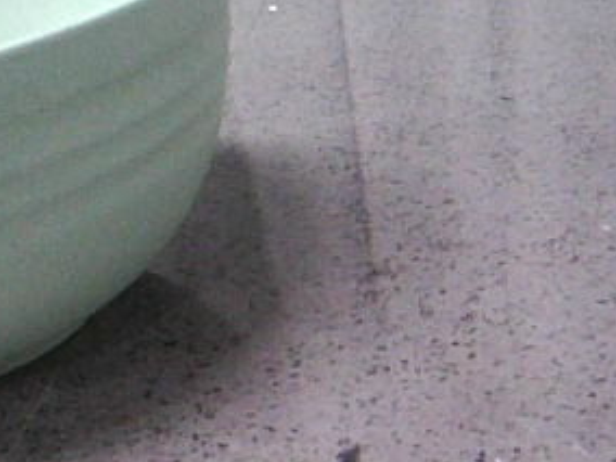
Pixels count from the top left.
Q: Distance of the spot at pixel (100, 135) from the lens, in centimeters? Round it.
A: 23
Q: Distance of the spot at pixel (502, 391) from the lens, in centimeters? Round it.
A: 25
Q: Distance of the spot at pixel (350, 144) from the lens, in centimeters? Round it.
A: 40
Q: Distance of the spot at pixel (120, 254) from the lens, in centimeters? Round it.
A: 25
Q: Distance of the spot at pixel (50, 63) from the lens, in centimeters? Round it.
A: 21
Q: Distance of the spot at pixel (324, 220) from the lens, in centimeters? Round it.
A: 34
